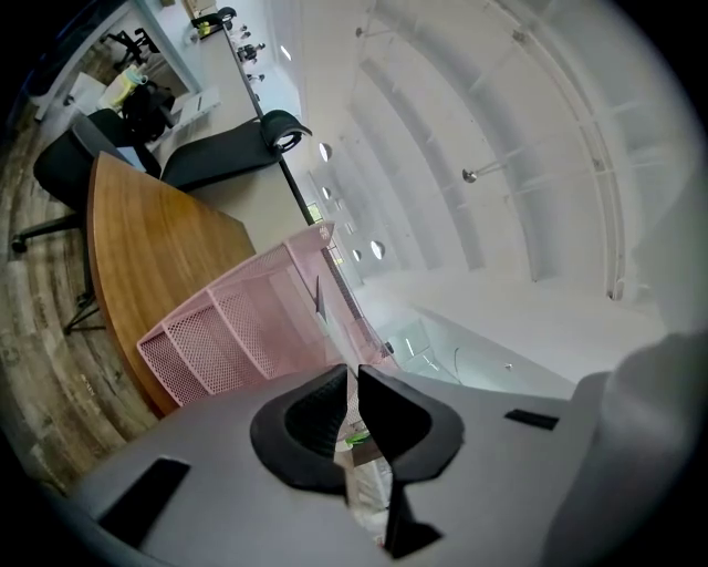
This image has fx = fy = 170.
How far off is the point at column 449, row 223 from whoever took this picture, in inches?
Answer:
124
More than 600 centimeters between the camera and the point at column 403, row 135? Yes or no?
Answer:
No.
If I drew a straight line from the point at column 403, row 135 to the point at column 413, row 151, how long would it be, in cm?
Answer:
44
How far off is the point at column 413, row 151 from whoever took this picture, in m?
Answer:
2.94
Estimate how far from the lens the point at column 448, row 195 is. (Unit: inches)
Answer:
111
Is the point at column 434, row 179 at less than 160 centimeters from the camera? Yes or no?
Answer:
No.
